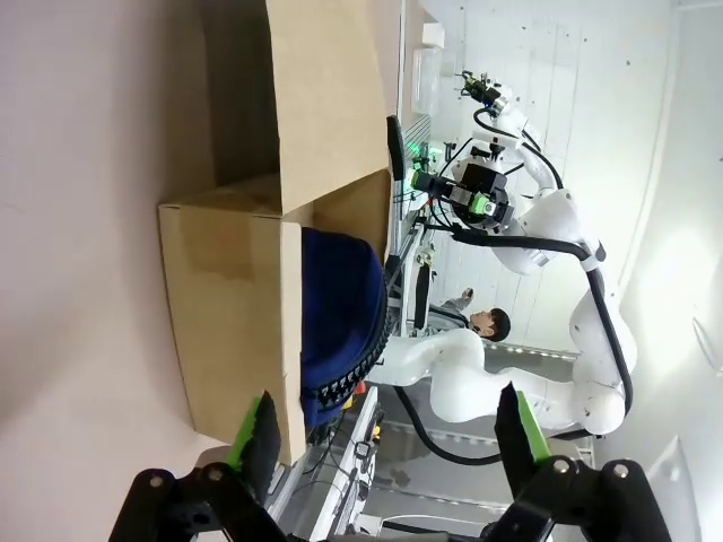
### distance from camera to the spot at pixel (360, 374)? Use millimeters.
The spot at pixel (360, 374) sits about 304 millimeters away.

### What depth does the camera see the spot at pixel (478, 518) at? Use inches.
Around 96.4 inches.

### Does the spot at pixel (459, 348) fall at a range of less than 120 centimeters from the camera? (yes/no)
Yes.

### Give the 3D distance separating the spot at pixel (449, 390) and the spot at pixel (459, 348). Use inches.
They're about 4.7 inches apart.

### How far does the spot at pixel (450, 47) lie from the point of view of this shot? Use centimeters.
I'd say 264.9 centimeters.

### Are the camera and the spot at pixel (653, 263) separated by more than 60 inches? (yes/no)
Yes.

